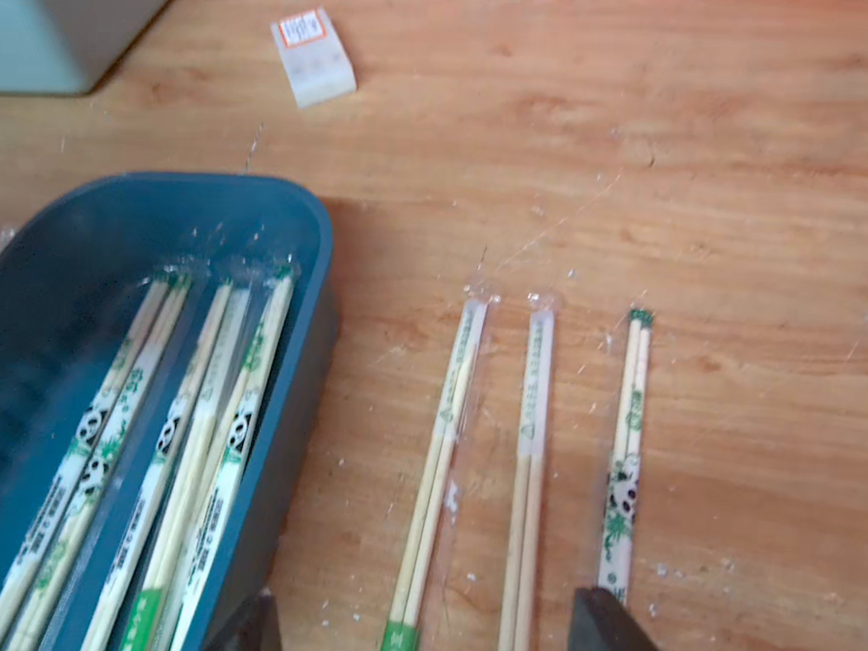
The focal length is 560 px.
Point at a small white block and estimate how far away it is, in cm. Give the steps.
Position in the image: (311, 53)
Opposite edges: (284, 68), (342, 46)
Size in the image = sqrt((342 - 284)^2 + (68 - 46)^2) = 62 px
Real size ≈ 4.9 cm
Distance = focal length * real size / size in the image = 560 * 4.9 / 62 = 44.3 cm
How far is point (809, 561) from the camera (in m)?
0.22
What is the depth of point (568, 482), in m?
0.25
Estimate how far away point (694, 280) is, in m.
0.30
